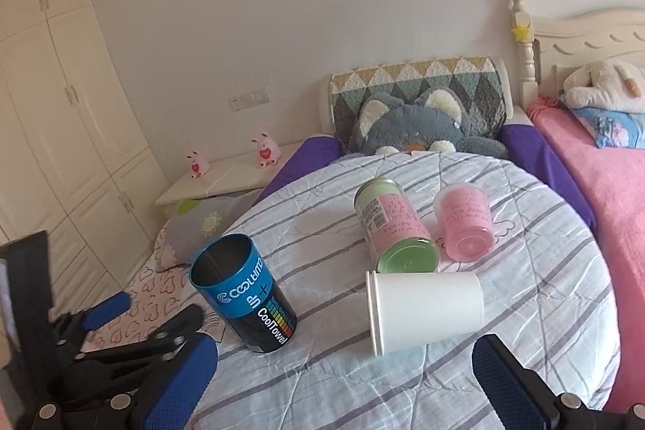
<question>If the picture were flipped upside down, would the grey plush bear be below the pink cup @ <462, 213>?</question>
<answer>yes</answer>
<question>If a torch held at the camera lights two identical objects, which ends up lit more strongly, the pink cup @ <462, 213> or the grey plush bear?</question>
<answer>the pink cup</answer>
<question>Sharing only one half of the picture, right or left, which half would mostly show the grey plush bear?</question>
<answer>right</answer>
